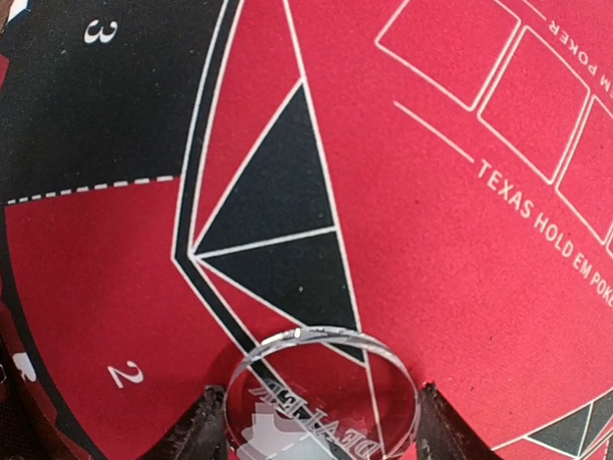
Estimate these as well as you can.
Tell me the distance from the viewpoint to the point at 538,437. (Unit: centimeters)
That's 9.7cm.
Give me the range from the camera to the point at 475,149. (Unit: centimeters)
That's 8.6cm.
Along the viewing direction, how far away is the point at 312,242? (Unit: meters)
Roughly 0.089m.
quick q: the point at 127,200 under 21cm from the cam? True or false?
true
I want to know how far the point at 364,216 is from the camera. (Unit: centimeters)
The camera is 8.8cm from the point at 364,216.
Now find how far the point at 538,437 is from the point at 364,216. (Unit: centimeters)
It comes to 12.5cm.
